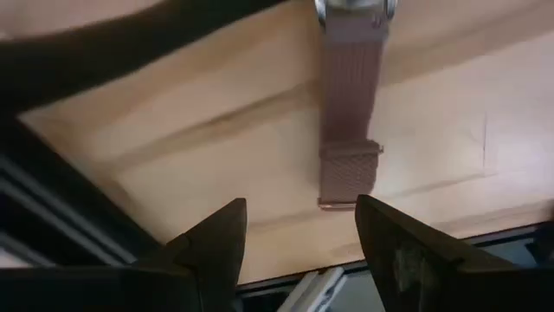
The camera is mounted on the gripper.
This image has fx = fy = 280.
To center the wristwatch on the tool axis, the gripper moves 1.8 cm to the right and 6.8 cm up.
The distance from the camera to the wristwatch is 10.2 cm.
